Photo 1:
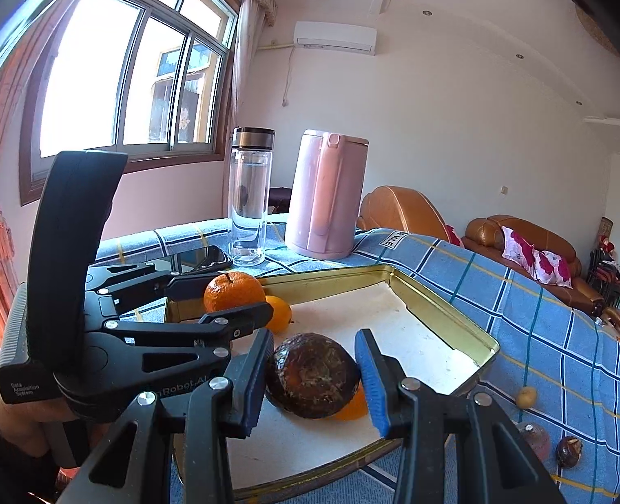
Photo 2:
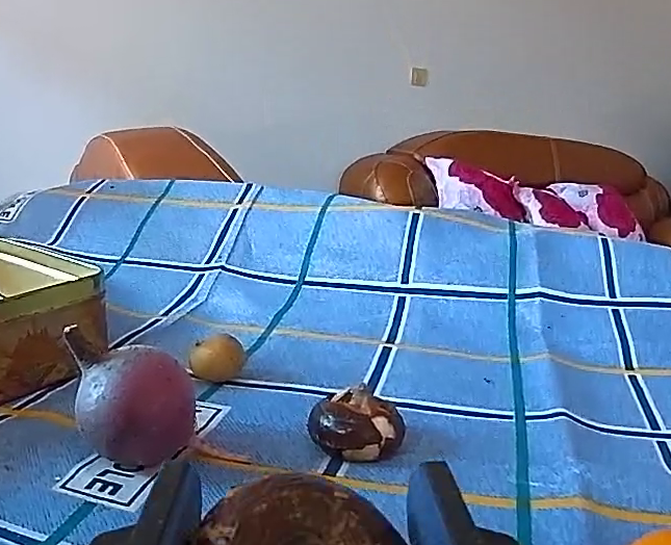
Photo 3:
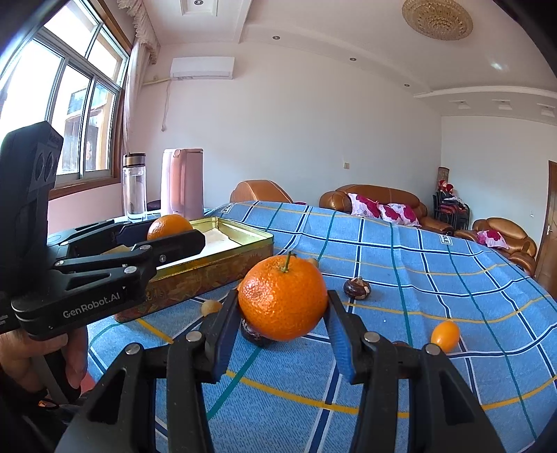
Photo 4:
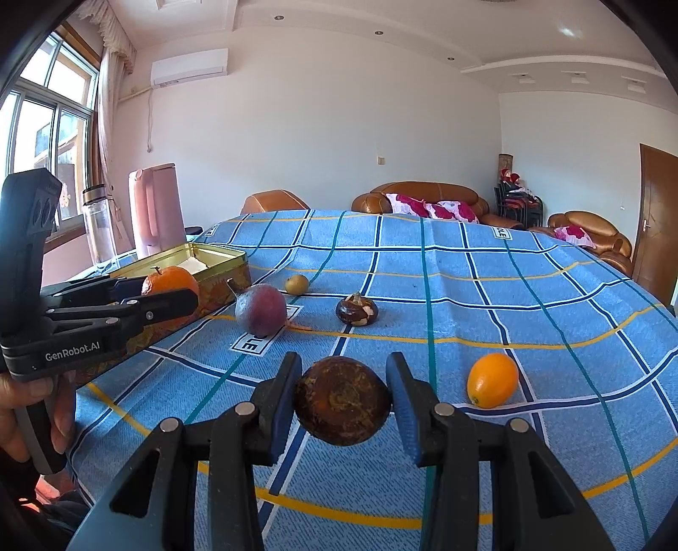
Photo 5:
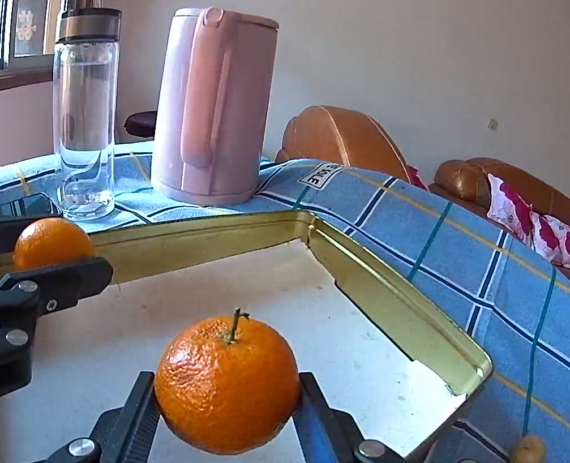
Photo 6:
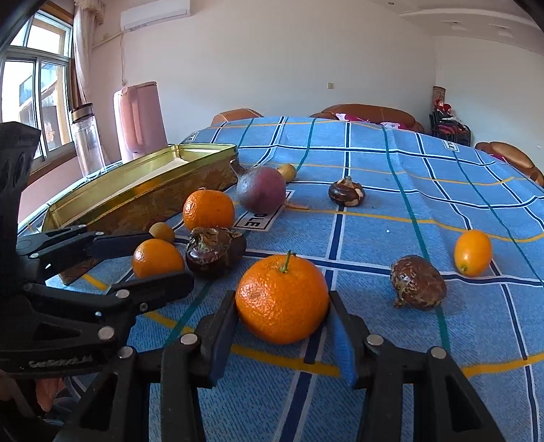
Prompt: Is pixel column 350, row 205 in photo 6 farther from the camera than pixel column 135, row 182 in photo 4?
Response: No.

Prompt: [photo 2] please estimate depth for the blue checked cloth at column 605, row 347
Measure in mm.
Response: 387 millimeters.

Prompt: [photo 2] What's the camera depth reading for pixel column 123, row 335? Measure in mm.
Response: 382 millimeters.

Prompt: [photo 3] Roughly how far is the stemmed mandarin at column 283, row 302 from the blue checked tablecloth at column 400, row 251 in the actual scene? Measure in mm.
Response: 428 millimeters.

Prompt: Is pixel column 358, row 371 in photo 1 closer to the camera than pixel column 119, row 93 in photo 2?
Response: Yes.

